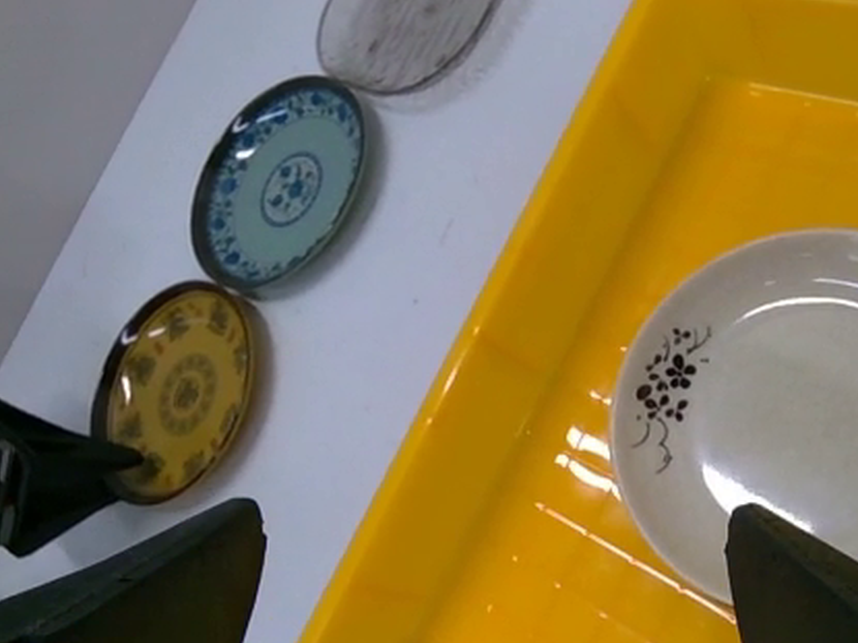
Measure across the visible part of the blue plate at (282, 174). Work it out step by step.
Physical size ≈ 14.9 cm
Edges: (222, 284), (334, 84)
Size in pixels = √((334 − 222)² + (284 − 84)²) = 229 px
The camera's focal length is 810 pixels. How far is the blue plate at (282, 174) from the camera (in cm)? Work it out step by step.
Distance from the camera = focal length × physical size ÷ size in pixels = 810 × 14.9 ÷ 229 = 52.7 cm
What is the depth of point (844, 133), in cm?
35.6
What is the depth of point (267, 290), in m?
0.521
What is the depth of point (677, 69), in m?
0.374
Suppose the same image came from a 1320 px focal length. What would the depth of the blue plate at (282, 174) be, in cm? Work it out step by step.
Distance from the camera = focal length × physical size ÷ size in pixels = 1320 × 14.9 ÷ 229 = 85.9 cm
